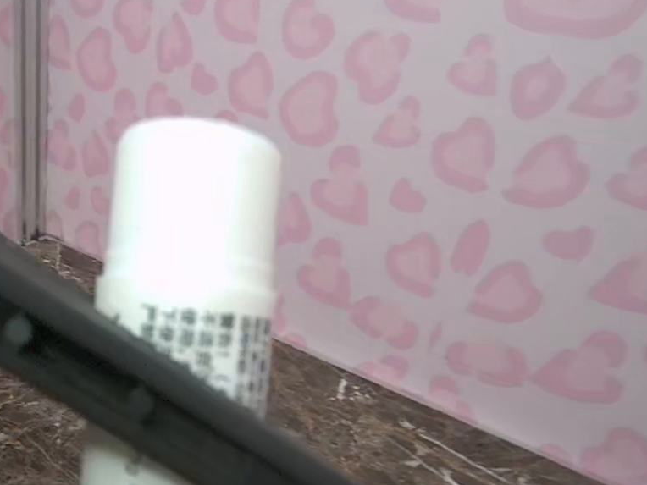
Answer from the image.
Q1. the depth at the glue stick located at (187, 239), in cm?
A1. 7.1 cm

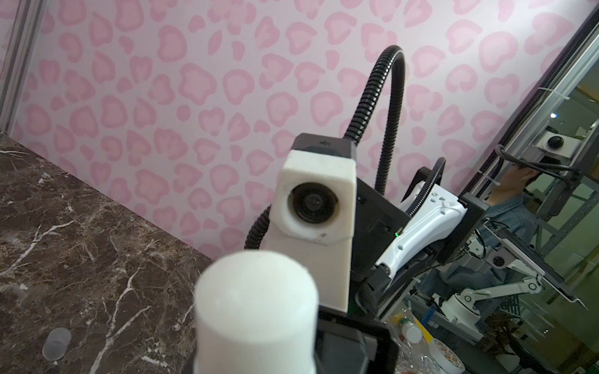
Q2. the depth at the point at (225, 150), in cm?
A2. 68.9 cm

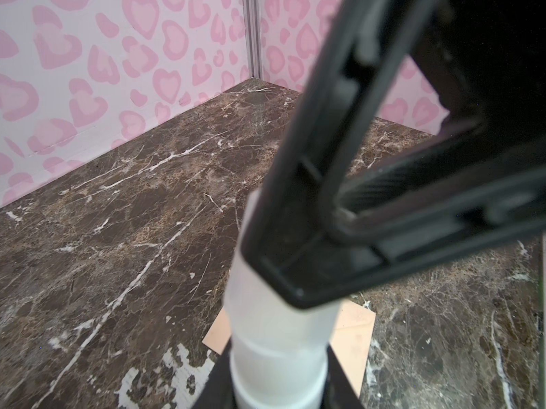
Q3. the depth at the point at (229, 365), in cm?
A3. 6.8 cm

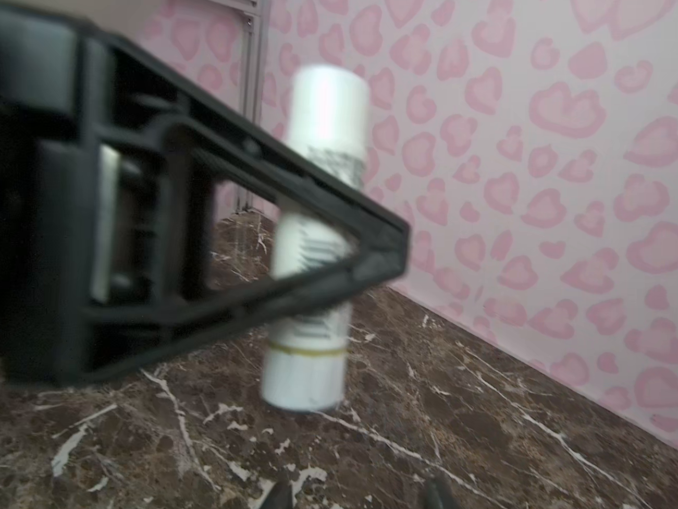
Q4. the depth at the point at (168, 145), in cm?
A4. 7.7 cm

